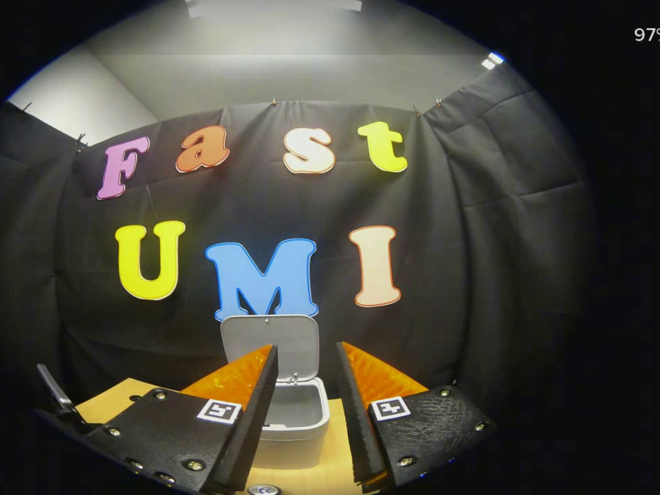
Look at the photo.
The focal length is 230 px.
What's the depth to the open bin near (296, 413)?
13.3 inches.

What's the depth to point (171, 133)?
23.5 inches.

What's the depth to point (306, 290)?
25.8 inches.

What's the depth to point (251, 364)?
4.3 inches.

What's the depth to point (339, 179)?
28.5 inches.

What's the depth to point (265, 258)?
25.2 inches.

